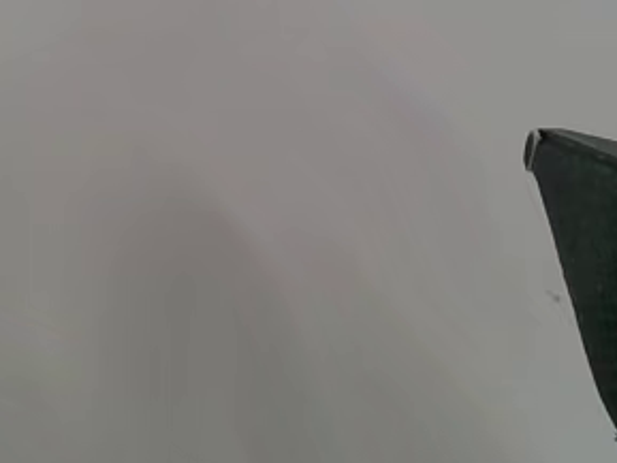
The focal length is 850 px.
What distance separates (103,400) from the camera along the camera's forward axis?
14.0 centimetres

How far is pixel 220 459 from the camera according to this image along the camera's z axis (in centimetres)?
14.0

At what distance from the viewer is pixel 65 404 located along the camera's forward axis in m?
0.137

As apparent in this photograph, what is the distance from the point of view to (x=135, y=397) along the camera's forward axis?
0.467 feet

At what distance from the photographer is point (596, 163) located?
9.2 cm

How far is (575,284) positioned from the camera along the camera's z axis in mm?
100

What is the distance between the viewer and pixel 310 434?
14.4 centimetres

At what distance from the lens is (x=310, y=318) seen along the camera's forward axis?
0.512ft
